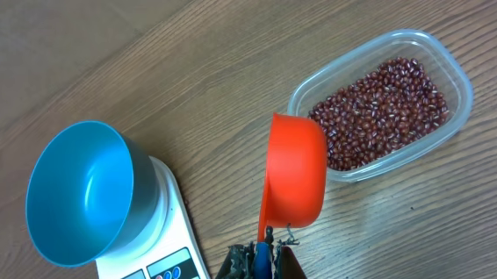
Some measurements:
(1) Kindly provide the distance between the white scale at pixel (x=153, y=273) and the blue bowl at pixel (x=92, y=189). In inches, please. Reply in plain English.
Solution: The straight-line distance between the white scale at pixel (x=153, y=273) and the blue bowl at pixel (x=92, y=189) is 5.8 inches.
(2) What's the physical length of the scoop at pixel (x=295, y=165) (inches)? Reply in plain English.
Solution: Measured along its longest side, the scoop at pixel (x=295, y=165) is about 2.1 inches.
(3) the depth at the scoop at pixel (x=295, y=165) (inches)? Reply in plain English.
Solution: The scoop at pixel (x=295, y=165) is at a depth of 5.0 inches.
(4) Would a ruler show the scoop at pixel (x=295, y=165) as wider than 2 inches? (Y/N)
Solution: N.
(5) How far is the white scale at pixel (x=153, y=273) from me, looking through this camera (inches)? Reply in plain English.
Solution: Measured from the camera, the white scale at pixel (x=153, y=273) is 14.4 inches away.
